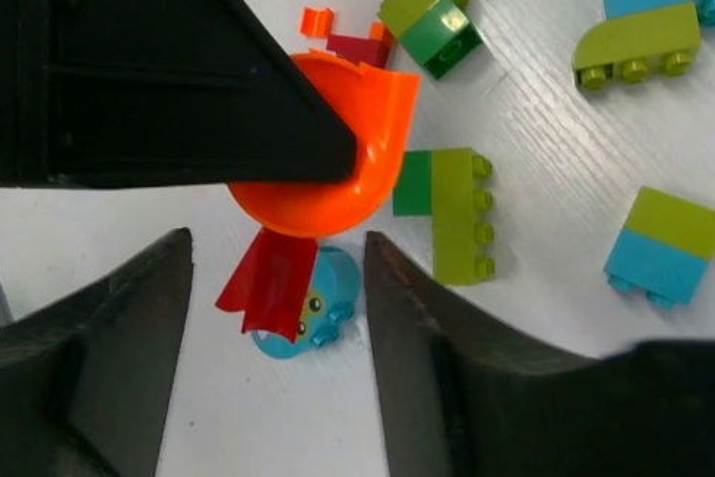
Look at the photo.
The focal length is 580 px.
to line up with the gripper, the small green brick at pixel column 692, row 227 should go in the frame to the left.
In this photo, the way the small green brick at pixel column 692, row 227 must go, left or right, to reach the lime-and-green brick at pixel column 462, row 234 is left.
